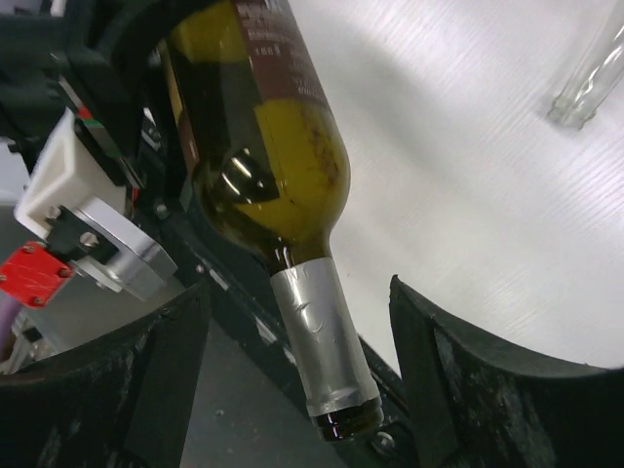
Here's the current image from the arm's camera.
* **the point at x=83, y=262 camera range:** 15.2 centimetres
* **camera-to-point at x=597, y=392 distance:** 4.2 centimetres
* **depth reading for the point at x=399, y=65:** 37.4 centimetres
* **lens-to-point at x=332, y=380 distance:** 14.8 centimetres
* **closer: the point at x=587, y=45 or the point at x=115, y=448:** the point at x=115, y=448
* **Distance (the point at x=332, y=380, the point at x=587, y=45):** 34.6 centimetres
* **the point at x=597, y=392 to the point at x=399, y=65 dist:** 38.4 centimetres
